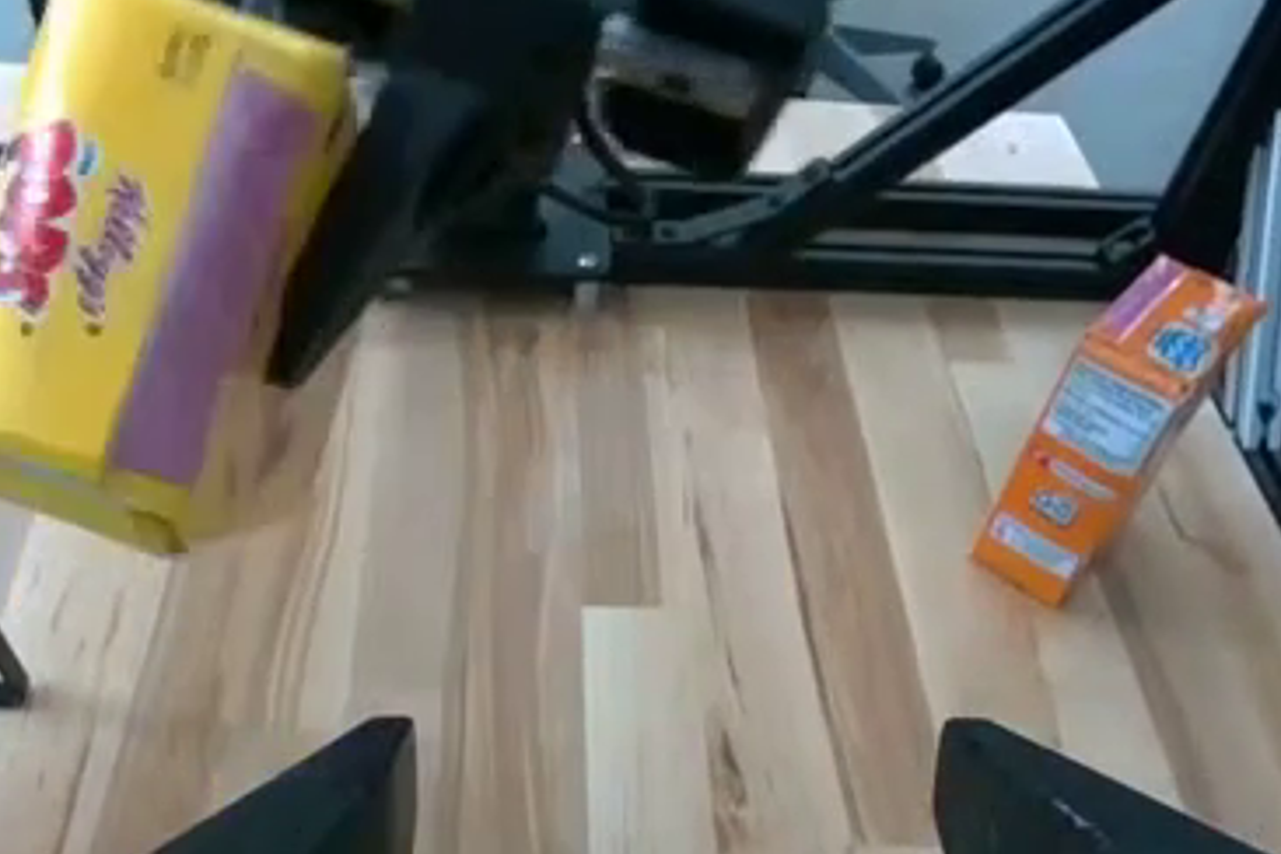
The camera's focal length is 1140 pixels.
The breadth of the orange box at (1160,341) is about 4.2 centimeters.
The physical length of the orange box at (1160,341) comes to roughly 13.4 centimeters.
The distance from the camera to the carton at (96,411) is 14.7 centimeters.
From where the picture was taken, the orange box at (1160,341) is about 38.6 centimeters away.
